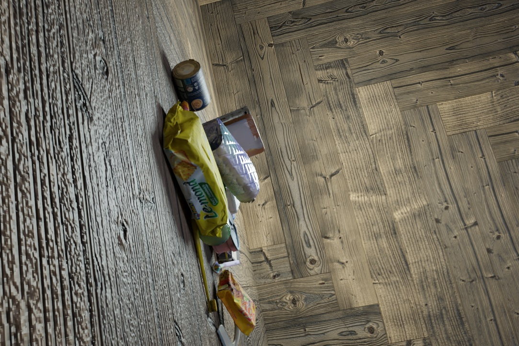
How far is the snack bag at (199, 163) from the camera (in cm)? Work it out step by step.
Edge pixels: (171, 107), (221, 236)
Real size ≈ 27.3 cm
Size in pixels = √((221 − 171)² + (236 − 107)²) = 138 px
Focal length ≈ 440 px
Distance from the camera = focal length × real size ÷ size in pixels = 440 × 27.3 ÷ 138 = 87.0 cm
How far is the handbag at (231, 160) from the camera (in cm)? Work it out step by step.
Edge pixels: (218, 118), (249, 202)
Real size ≈ 21.7 cm
Size in pixels = √((249 − 218)² + (202 − 118)²) = 90 px
Distance from the camera = focal length × real size ÷ size in pixels = 440 × 21.7 ÷ 90 = 106.1 cm
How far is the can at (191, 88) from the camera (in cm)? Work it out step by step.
Edge pixels: (183, 61), (198, 111)
Real size ≈ 13.2 cm
Size in pixels = √((198 − 183)² + (111 − 61)²) = 52 px
Distance from the camera = focal length × real size ÷ size in pixels = 440 × 13.2 ÷ 52 = 111.7 cm
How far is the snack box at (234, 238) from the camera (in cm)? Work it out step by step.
Edge pixels: (231, 224), (231, 261)
Real size ≈ 10.5 cm
Size in pixels = 261 − 224 = 37 px
Distance from the camera = focal length × real size ÷ size in pixels = 440 × 10.5 ÷ 37 = 124.9 cm
